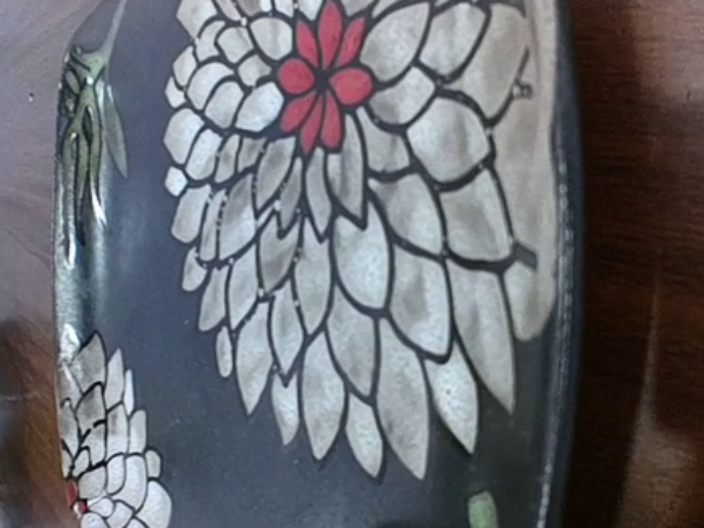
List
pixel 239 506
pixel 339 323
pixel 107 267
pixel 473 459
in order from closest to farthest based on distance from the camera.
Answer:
pixel 473 459 → pixel 339 323 → pixel 239 506 → pixel 107 267

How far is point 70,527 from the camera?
0.254 meters

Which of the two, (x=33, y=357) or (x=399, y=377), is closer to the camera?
(x=399, y=377)

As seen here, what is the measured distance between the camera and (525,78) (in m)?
0.073

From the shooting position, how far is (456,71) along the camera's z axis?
80 mm

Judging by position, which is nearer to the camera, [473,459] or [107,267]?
[473,459]

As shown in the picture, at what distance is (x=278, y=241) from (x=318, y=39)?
0.041 m

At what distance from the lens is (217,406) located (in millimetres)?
127

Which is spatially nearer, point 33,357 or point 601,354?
point 601,354

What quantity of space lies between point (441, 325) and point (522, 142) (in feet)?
0.097

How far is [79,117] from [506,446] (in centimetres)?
17.5

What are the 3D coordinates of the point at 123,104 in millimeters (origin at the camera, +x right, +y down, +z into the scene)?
(-71, -50, 156)

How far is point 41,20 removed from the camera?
0.928 feet

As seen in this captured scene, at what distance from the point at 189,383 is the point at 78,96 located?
0.115 meters

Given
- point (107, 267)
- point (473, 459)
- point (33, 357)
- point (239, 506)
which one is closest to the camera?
point (473, 459)

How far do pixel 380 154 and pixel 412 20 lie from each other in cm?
2.3

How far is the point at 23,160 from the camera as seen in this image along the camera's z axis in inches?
11.19

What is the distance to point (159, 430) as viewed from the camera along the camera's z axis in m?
0.148

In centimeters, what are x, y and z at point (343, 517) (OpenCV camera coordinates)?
(-0.2, 4.8, 9.7)

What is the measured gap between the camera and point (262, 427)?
0.115m

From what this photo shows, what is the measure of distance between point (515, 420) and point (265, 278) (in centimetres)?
6.1

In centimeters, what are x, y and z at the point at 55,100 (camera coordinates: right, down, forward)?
(-15.4, -8.5, 24.9)

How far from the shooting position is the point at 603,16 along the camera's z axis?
0.271 ft
